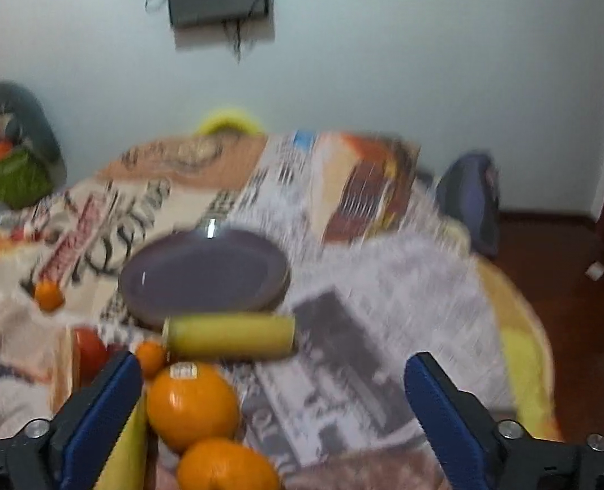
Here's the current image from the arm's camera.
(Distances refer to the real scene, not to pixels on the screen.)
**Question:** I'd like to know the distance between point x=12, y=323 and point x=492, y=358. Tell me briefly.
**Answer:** About 0.524 m, straight-line.

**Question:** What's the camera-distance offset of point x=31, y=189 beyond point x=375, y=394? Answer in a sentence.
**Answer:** Point x=31, y=189 is farther by 1.068 m.

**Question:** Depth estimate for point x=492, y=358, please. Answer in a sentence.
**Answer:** It's about 0.290 m away.

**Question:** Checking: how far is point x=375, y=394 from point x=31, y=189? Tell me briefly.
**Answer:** 1.788 m or so.

